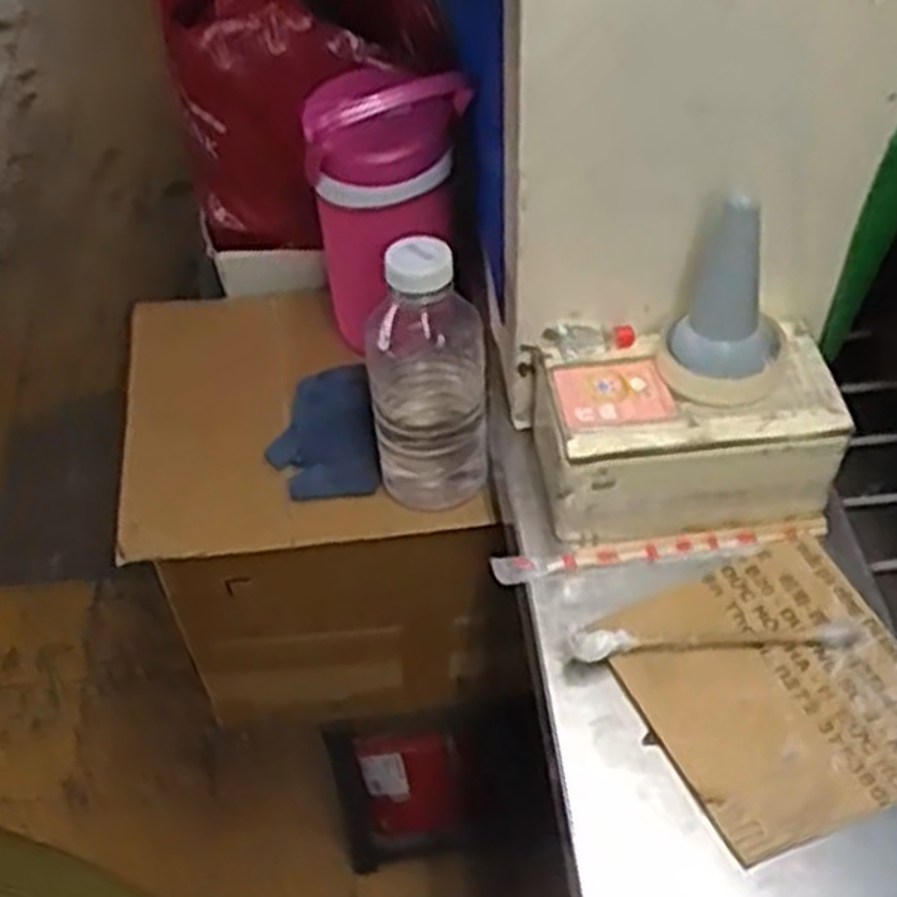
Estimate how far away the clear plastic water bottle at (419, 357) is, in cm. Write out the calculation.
Opposite edges: (423, 235), (428, 511)
Actual size ≈ 21.7 cm
Apparent size = √((428 − 423)² + (511 − 235)²) = 276 px
Focal length ≈ 1090 px
Depth = focal length × actual size / apparent size = 1090 × 21.7 / 276 = 85.7 cm
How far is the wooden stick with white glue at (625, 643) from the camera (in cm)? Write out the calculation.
Opposite edges: (568, 646), (855, 645)
Actual size ≈ 18.8 cm
Apparent size = √((855 − 568)² + (646 − 645)²) = 287 px
Depth = focal length × actual size / apparent size = 1090 × 18.8 / 287 = 71.4 cm
